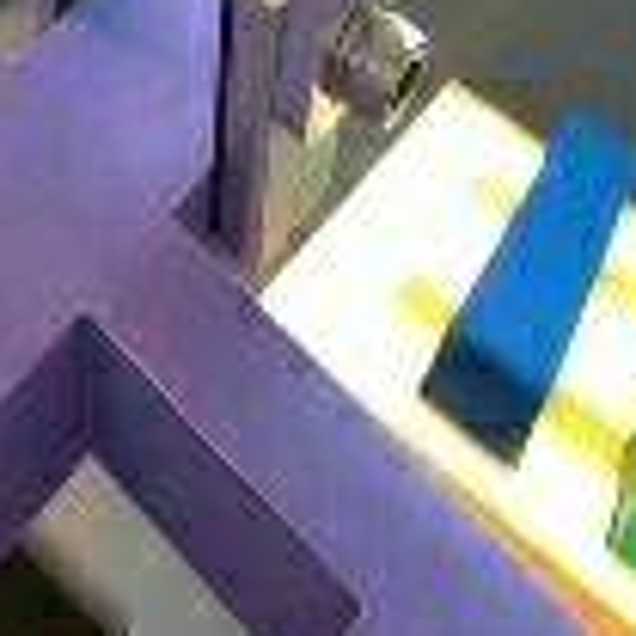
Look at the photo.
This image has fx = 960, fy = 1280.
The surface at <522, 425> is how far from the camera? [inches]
Roughly 13.6 inches from the viewpoint.
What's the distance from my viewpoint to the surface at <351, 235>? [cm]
The camera is 41.0 centimetres from the surface at <351, 235>.
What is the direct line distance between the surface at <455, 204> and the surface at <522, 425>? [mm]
That's roughly 135 millimetres.
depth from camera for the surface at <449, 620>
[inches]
4.3 inches or so.
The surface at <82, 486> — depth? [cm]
Its depth is about 34.0 centimetres.
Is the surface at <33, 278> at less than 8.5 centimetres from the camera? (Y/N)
N.
